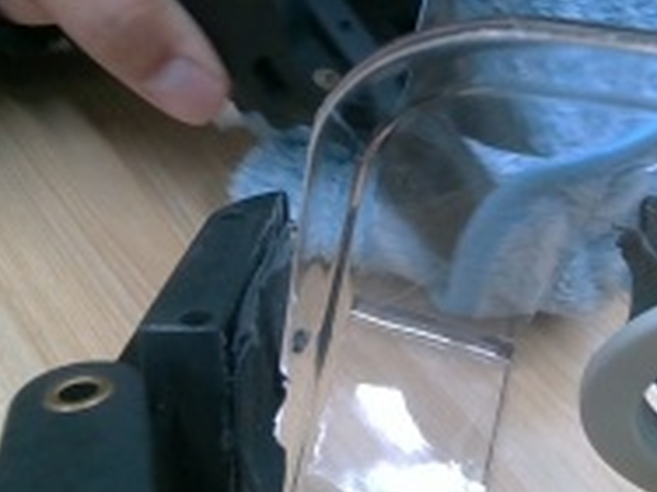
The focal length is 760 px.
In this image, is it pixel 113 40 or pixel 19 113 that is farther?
pixel 19 113

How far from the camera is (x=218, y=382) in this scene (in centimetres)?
7.1

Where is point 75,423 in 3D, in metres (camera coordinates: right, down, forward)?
(-0.020, 0.014, 0.065)

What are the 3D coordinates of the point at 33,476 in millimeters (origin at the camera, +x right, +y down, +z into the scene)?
(-22, 17, 60)

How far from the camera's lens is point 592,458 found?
19.1 cm

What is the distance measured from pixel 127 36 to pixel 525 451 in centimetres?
13.6

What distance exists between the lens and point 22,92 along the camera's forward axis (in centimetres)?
25.0

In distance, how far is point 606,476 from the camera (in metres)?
0.19

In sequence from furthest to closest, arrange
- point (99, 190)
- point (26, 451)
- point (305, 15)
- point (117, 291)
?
point (99, 190)
point (117, 291)
point (305, 15)
point (26, 451)

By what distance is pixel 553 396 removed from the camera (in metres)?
0.20

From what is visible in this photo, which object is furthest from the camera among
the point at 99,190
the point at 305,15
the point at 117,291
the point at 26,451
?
the point at 99,190

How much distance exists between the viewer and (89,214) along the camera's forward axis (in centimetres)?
22.2

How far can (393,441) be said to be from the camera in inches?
7.49

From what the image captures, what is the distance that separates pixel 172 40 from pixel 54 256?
0.08 metres

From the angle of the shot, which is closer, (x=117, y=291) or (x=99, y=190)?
(x=117, y=291)

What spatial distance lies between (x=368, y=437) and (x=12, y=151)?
0.444 feet

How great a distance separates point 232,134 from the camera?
0.25 meters

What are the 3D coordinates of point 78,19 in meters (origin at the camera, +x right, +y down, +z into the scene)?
(-0.054, -0.049, 0.167)

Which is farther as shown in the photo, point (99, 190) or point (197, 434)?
point (99, 190)

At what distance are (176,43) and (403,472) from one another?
113mm

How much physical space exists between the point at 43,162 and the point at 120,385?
18.1cm

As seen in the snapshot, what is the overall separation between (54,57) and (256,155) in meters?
0.08

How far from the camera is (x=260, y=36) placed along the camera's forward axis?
0.16 metres
